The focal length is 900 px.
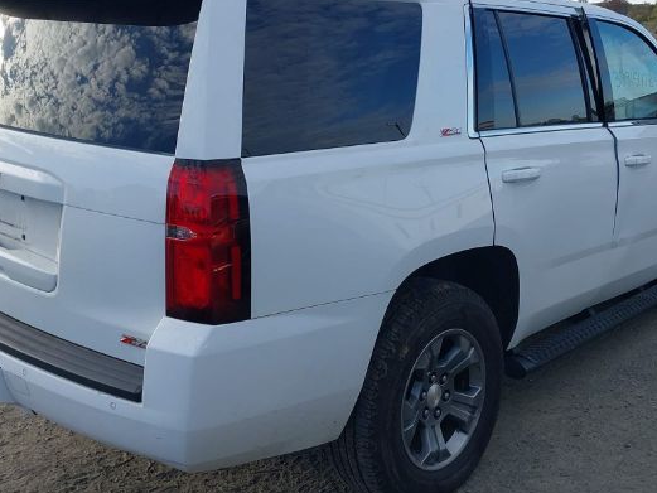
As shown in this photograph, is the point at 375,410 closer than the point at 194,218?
No

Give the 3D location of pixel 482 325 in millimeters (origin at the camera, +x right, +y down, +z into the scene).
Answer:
(606, 312, 3525)

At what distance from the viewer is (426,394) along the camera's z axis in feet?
11.2

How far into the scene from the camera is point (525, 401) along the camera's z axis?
4.44 meters

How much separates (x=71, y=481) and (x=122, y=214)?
1525 mm

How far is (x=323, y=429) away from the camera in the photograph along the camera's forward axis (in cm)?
302

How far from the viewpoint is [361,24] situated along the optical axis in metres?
3.15

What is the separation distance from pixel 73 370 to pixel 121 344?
187 millimetres

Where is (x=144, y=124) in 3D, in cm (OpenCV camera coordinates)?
(-56, -37, 278)

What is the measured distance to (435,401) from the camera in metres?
3.47

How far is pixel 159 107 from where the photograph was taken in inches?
108

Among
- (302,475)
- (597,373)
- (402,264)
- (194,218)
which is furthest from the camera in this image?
(597,373)

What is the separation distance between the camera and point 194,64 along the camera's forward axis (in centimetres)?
269

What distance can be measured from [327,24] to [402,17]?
411 millimetres

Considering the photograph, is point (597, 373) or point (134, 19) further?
point (597, 373)

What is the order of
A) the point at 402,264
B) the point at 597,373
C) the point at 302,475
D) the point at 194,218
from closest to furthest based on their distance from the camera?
1. the point at 194,218
2. the point at 402,264
3. the point at 302,475
4. the point at 597,373

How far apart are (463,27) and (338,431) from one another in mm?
1655

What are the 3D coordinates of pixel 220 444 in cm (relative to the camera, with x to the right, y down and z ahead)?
(-33, 60, 278)

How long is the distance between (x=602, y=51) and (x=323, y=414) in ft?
8.36

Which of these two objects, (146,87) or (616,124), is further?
(616,124)

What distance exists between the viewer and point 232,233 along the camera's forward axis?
2.65m

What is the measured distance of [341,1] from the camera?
10.1 ft

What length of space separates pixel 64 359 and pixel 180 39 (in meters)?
1.08
